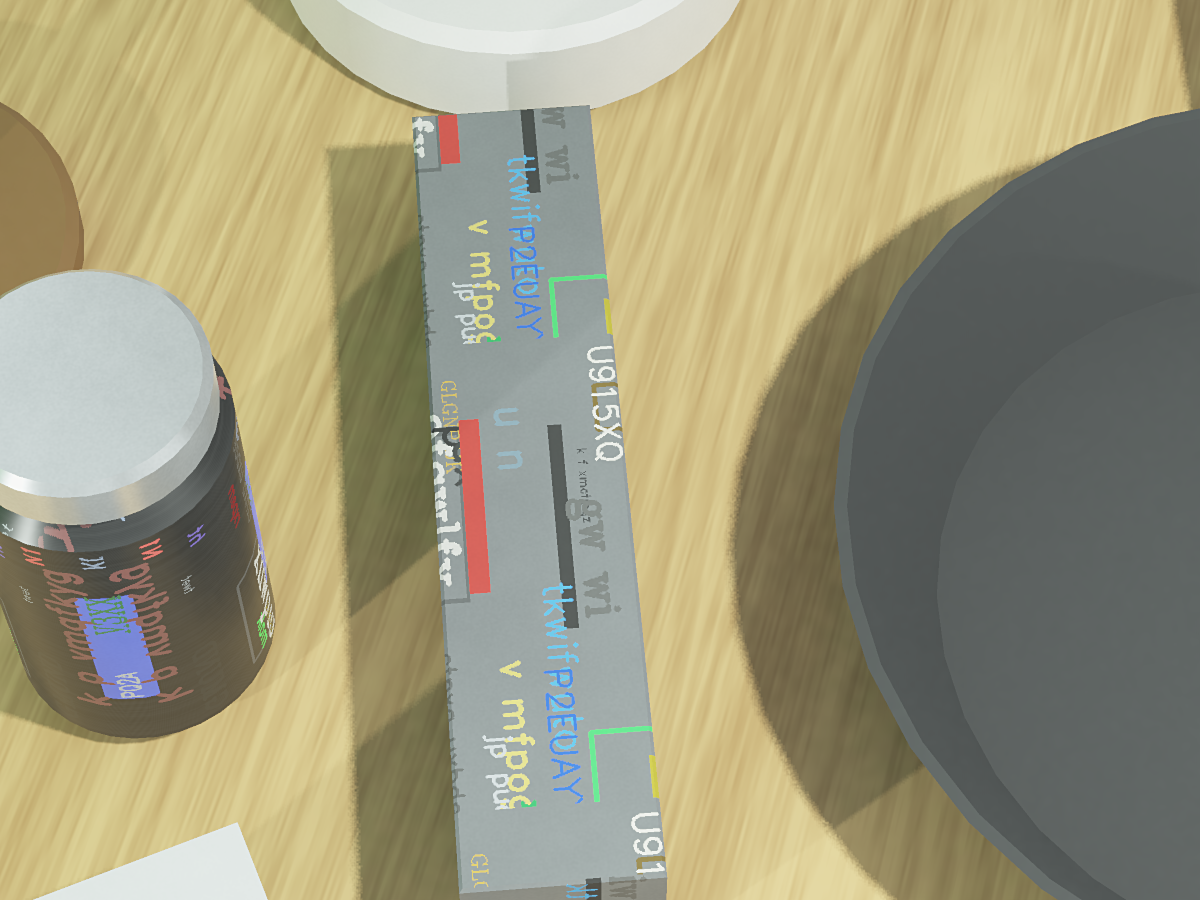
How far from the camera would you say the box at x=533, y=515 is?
26.7 inches
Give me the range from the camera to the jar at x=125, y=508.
23.9 inches
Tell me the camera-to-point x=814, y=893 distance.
26.5 inches
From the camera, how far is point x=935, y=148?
30.8 inches
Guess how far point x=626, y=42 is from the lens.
30.2 inches
